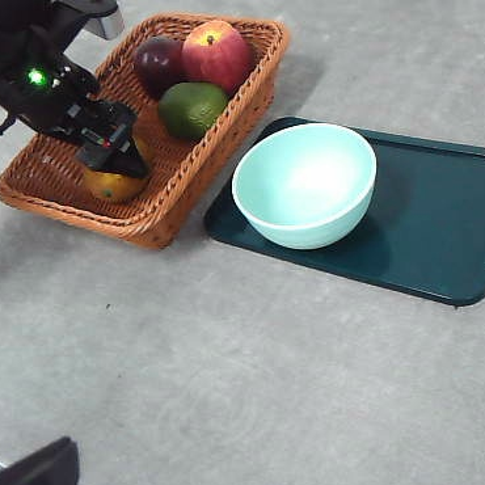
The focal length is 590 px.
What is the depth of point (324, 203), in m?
0.53
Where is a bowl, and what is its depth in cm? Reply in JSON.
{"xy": [303, 184], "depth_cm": 53.0}
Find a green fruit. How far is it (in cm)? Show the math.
Pixel: (189, 110)
Edge pixels: (170, 132), (207, 83)
Apparent size = sqrt((207 - 170)^2 + (132 - 83)^2) = 61 px
Physical size: about 6.0 cm
Depth = focal length * physical size / apparent size = 590 * 6.0 / 61 = 58.0 cm
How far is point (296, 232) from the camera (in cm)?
45.8
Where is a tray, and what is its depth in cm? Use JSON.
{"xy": [434, 235], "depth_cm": 49.0}
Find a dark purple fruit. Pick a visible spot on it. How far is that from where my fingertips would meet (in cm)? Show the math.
Where the fingertips would meet: pixel (299, 454), depth: about 12.3 cm
Dark purple fruit: pixel (157, 58), depth: about 60.5 cm
Ahead = object depth - fingertip depth = 60.5 - 12.3 = 48.2 cm
Right of the fingertips: about -14.0 cm
Down from the fingertips: about -28.9 cm
Total distance = sqrt(ahead^2 + right^2 + down^2) = sqrt(48.2^2 + (-14.0)^2 + (-28.9)^2) = 57.9 cm
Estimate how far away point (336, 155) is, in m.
0.52
